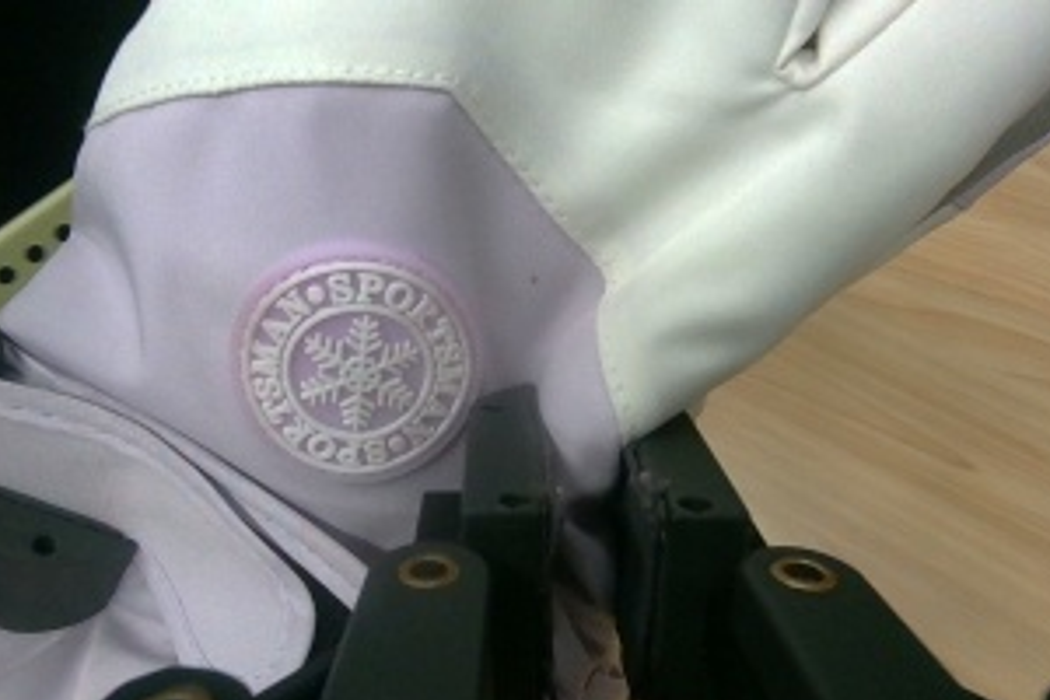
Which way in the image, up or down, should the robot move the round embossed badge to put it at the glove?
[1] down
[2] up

2

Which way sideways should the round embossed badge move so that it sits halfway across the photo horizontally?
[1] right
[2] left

1

